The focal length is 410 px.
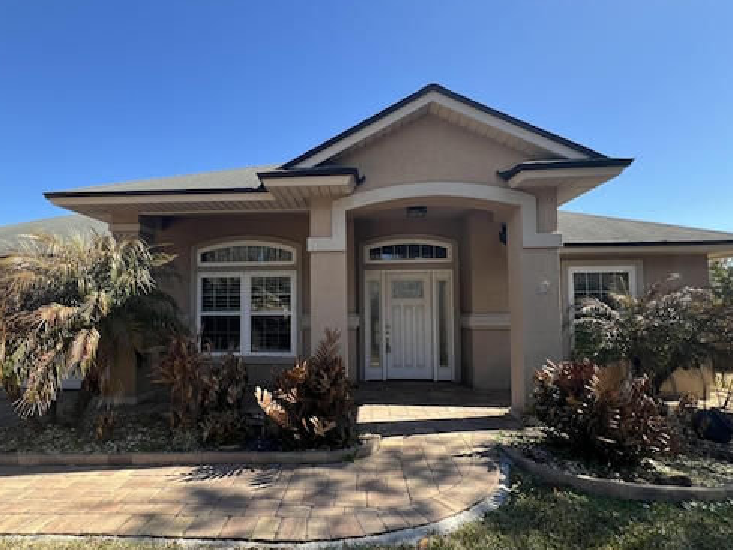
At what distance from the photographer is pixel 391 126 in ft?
22.3

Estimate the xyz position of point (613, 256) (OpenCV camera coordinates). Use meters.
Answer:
(5.48, -0.40, 9.81)

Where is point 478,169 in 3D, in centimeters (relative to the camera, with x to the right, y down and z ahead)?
(176, -169, 689)

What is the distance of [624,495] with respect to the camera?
13.7ft

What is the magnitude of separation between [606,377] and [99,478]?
5.87 meters

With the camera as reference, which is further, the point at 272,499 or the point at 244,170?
the point at 244,170

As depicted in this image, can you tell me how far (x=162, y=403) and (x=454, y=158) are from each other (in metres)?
7.06

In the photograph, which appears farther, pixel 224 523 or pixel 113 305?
pixel 113 305

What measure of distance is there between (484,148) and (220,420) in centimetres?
580

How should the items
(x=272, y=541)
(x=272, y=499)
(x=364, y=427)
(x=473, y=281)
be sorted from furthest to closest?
1. (x=473, y=281)
2. (x=364, y=427)
3. (x=272, y=499)
4. (x=272, y=541)

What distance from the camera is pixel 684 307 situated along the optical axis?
268 inches

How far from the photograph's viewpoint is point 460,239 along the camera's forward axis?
10316 millimetres

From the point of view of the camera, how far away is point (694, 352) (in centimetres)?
660

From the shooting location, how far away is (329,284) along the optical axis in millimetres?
6483

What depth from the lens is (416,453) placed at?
17.1 ft

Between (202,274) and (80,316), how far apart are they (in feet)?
13.6

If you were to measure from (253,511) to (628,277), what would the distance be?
9.65 m

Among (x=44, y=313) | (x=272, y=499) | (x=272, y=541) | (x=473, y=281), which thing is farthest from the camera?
(x=473, y=281)

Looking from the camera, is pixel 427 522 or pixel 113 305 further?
pixel 113 305

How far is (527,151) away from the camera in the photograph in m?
6.96

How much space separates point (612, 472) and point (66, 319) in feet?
22.4

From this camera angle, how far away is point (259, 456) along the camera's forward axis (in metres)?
4.85

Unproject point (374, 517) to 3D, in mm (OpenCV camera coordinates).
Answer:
(61, 2134, 3535)
